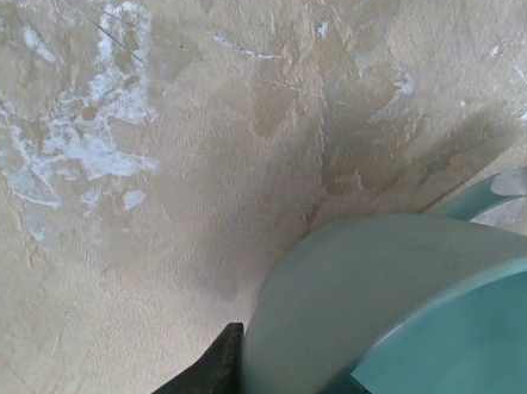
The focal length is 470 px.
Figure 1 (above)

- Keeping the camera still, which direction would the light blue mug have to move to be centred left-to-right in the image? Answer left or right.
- Left.
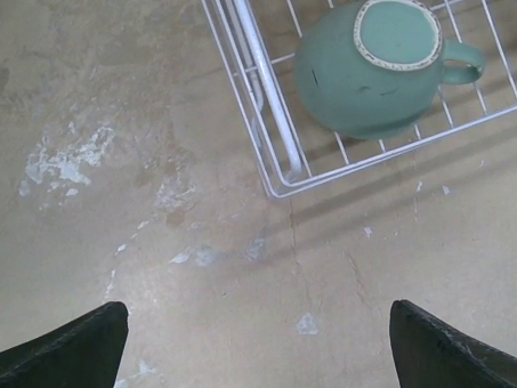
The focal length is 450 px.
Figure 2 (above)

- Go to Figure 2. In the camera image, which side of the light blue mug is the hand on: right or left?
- Left.
